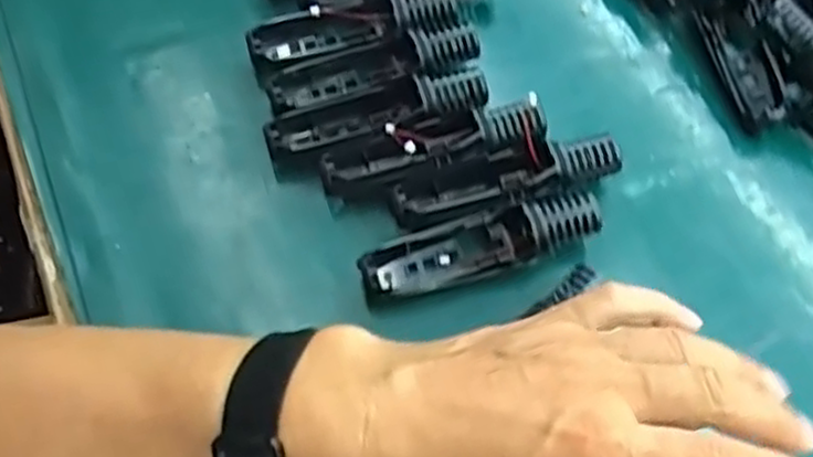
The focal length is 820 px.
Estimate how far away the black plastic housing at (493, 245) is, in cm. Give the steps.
Opposite edges: (363, 284), (598, 206)
Physical size: about 12.4 cm
Size in the image = sqrt((598 - 363)^2 + (284 - 206)^2) = 248 px
Distance from the camera = focal length * physical size / size in the image = 820 * 12.4 / 248 = 41.0 cm
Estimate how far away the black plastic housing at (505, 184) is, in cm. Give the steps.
Opposite edges: (390, 208), (618, 146)
Physical size: about 12.4 cm
Size in the image = sqrt((618 - 390)^2 + (208 - 146)^2) = 236 px
Distance from the camera = focal length * physical size / size in the image = 820 * 12.4 / 236 = 43.1 cm
